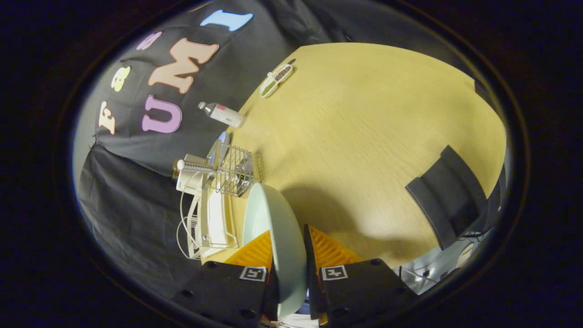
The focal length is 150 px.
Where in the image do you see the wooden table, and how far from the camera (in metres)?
[364,136], 0.162 metres

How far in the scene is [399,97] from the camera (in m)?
0.134

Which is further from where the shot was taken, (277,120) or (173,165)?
(173,165)

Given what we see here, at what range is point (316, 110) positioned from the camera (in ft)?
0.799

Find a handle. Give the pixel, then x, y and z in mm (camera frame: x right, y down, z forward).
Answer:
[196,167], at (-142, -4, 179)

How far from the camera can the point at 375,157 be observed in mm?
144

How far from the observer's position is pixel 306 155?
0.222m

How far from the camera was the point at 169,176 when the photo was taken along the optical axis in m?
0.881

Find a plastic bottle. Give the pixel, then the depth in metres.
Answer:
(223, 114), 0.459 metres

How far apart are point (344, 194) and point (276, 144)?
0.194 metres

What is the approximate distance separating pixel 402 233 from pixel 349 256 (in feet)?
0.204

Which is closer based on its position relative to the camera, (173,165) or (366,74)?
(366,74)

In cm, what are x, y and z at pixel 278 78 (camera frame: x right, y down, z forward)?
(-6.0, -35.2, 41.0)

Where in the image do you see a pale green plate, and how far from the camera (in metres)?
(278, 232), 0.095 metres

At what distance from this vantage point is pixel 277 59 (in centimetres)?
56.8

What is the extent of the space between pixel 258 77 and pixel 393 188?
2.835 feet

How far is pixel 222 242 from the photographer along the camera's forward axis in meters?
0.333

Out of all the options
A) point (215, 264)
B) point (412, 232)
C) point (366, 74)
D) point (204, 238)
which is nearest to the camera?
point (215, 264)

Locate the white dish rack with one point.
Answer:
[207, 218]

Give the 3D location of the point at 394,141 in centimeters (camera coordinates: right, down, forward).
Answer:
(10.5, -3.4, 13.2)

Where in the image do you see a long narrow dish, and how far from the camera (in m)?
(275, 80), 0.417 m

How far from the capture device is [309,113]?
0.256 m

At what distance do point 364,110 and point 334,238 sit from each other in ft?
0.615
